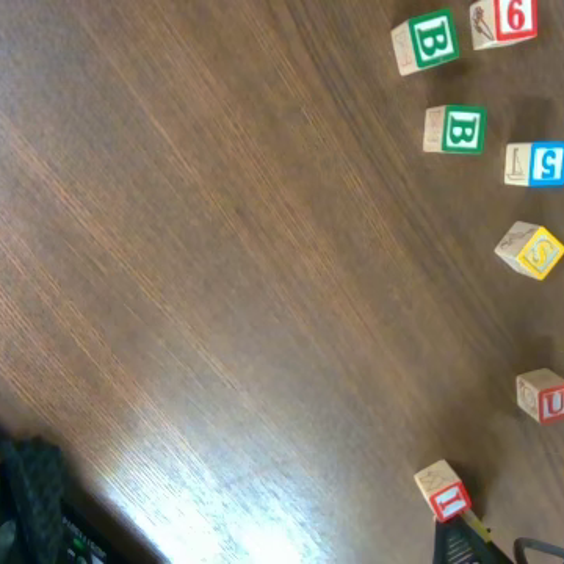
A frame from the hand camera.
**Where is the cube at <425, 38> left-right relative to the gripper fingers, and how far? Roughly is fine.**
3 in to the right

**how far do the fingers have to go forward to get to the block at <528, 249>
Roughly is fine.**
11 in

**Which direction and how far sideways to align the fingertips with the block at <528, 249>? Roughly is fine.**
6 in to the right

**How far forward along the gripper's axis does the cube at <425, 38> sit relative to the gripper's fingertips? Roughly is fine.**
11 in

